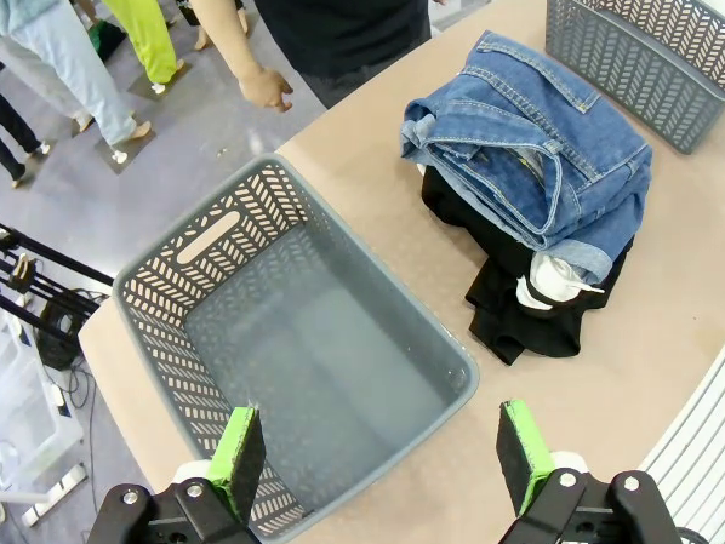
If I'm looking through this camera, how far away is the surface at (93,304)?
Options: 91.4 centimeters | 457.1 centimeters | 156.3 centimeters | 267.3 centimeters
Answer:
156.3 centimeters
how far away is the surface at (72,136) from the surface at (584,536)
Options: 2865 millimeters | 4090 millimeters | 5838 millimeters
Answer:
2865 millimeters
